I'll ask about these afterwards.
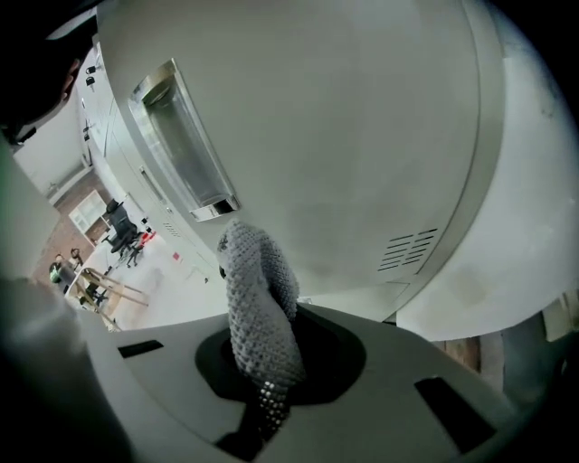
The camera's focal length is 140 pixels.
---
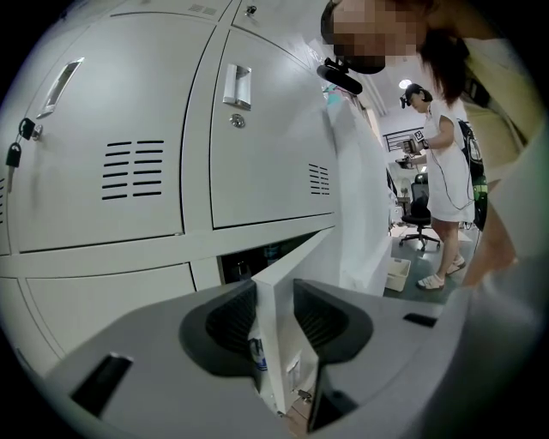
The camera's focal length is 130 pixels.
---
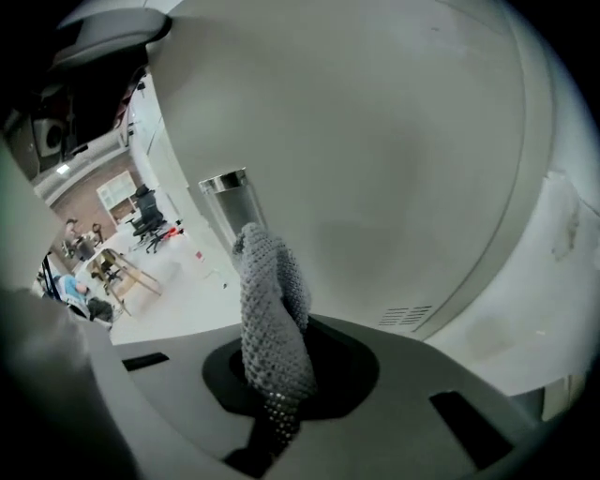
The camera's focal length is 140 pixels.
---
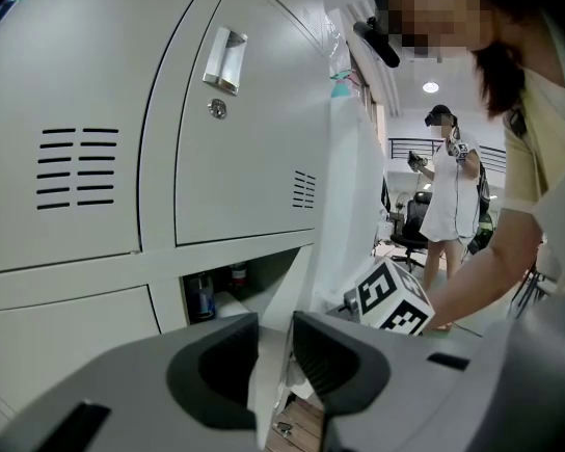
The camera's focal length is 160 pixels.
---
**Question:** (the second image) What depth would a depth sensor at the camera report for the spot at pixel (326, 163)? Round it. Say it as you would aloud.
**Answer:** twenty-seven centimetres

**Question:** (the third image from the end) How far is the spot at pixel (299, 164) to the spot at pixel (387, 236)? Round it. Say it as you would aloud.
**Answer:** seventy-three centimetres

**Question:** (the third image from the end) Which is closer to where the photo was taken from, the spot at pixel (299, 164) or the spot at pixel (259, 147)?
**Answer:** the spot at pixel (259, 147)

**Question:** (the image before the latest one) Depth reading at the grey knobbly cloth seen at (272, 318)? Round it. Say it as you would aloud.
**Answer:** six centimetres

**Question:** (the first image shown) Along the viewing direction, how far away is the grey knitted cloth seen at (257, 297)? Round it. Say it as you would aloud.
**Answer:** six centimetres

